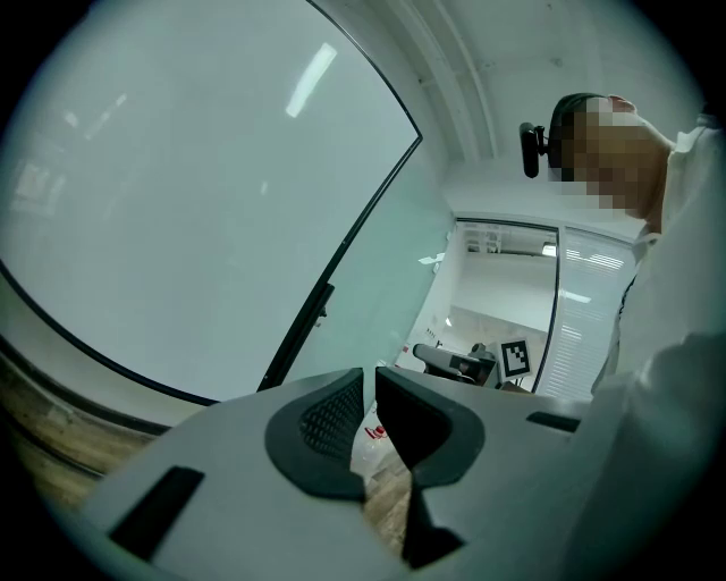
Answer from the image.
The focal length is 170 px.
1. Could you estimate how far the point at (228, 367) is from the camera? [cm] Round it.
It's 25 centimetres away.
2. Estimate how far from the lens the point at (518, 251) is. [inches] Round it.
Estimated at 88 inches.
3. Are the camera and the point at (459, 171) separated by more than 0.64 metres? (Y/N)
Y
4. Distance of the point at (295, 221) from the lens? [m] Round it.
About 0.29 metres from the camera.
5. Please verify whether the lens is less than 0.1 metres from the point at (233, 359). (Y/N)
N
